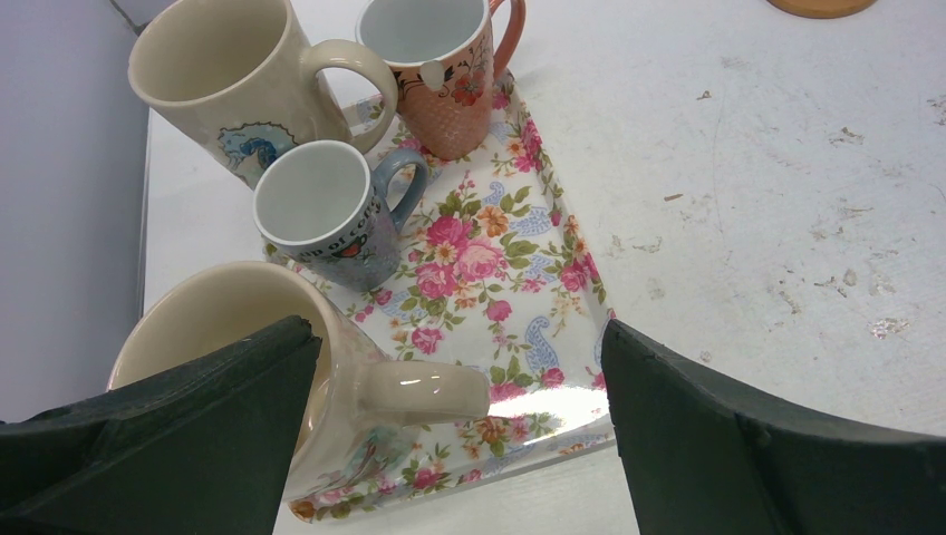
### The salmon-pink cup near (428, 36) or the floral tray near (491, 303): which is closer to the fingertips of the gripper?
the floral tray

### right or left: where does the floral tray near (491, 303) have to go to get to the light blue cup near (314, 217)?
left

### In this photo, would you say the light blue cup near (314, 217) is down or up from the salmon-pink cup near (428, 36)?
down

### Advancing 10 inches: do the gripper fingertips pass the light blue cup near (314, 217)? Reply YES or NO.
YES

